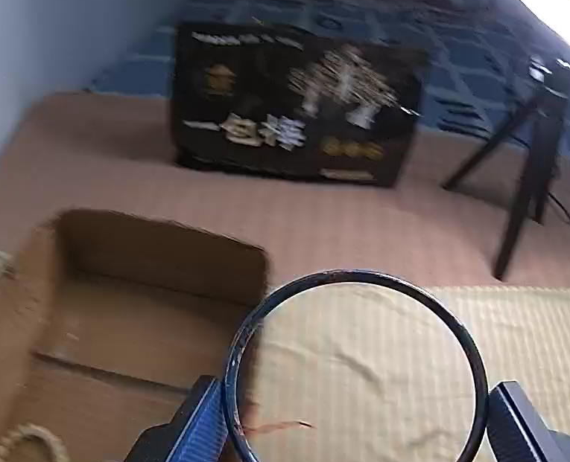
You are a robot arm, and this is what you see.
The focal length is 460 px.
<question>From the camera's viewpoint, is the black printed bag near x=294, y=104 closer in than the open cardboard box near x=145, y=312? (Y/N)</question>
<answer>N</answer>
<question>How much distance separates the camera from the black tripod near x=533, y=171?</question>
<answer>~14.0 inches</answer>
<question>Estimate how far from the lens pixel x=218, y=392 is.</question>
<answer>~4.3 inches</answer>
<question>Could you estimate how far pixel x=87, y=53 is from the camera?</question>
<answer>~24.4 inches</answer>
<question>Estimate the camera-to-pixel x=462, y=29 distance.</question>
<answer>~39.9 inches</answer>
